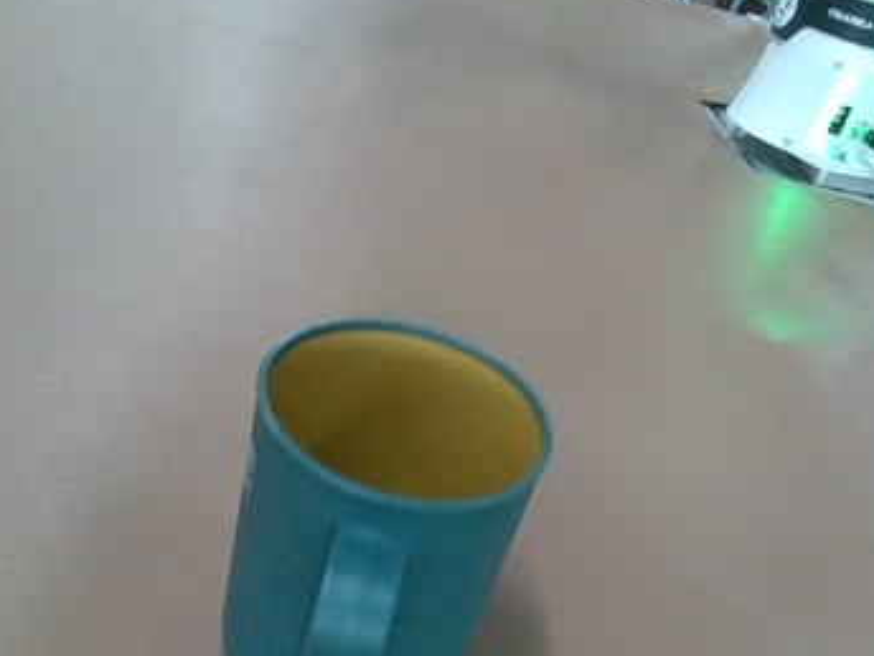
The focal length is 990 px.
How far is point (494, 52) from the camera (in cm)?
97.0
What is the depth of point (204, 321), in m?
0.448
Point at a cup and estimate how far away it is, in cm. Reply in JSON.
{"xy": [402, 446], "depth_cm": 30.7}
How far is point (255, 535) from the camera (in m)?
0.264
